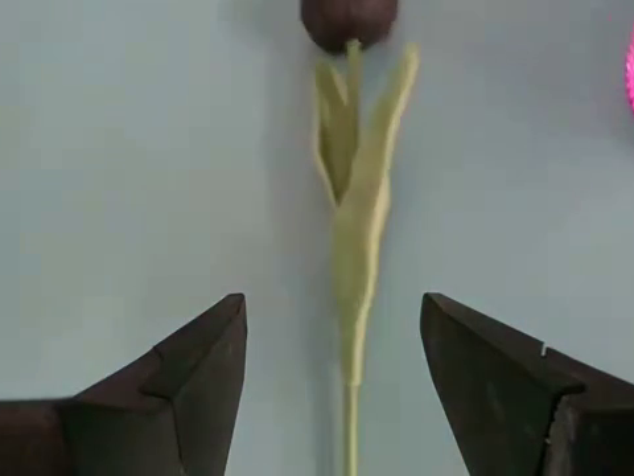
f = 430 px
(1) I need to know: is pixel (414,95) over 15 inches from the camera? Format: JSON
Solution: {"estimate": false}
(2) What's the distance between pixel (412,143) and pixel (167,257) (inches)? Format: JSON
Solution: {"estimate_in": 4.0}
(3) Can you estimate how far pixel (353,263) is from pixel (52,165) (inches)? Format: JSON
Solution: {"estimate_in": 5.2}
